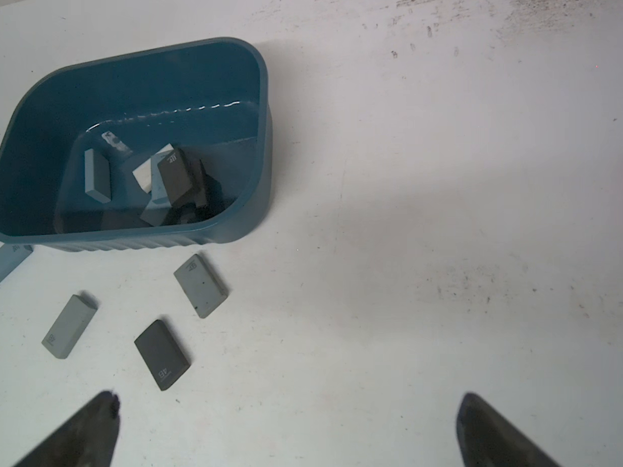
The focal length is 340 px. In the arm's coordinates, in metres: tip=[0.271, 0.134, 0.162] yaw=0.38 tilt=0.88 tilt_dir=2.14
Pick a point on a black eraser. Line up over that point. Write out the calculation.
Black eraser: at (158, 348)
Going straight down, the gripper lands at: (333, 389)
Error right in the picture ~ -0.134 m
Error up in the picture ~ 0.025 m
Picture right, in the arm's axes = (cos(yaw), sin(yaw)) = (cos(0.38), sin(0.38)) = (0.929, 0.371)
Picture up, in the arm's axes = (-sin(yaw), cos(yaw)) = (-0.371, 0.929)
Move = error right * picture right + error up * picture up = -0.134 * (0.929, 0.371) + 0.025 * (-0.371, 0.929) = (-0.134, -0.026) m
Target = tip + move = (0.271, 0.134) + (-0.134, -0.026) = (0.137, 0.108) m
Distance to move = sqrt((-0.134)**2 + (-0.026)**2) = 0.136 m
Lined up already (within 0.02 m)? 0.136 >= 0.02, so no
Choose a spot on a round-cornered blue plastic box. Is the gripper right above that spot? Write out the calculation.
Round-cornered blue plastic box: at (185, 96)
Going straight down, the gripper lands at: (333, 389)
Error right in the picture ~ -0.134 m
Error up in the picture ~ 0.247 m
Picture right, in the arm's axes = (cos(yaw), sin(yaw)) = (cos(0.38), sin(0.38)) = (0.929, 0.371)
Picture up, in the arm's axes = (-sin(yaw), cos(yaw)) = (-0.371, 0.929)
Move = error right * picture right + error up * picture up = -0.134 * (0.929, 0.371) + 0.247 * (-0.371, 0.929) = (-0.216, 0.180) m
Target = tip + move = (0.271, 0.134) + (-0.216, 0.180) = (0.055, 0.314) m
Distance to move = sqrt((-0.216)**2 + 0.180**2) = 0.281 m
Lined up (within 0.02 m)? 0.281 >= 0.02, so no
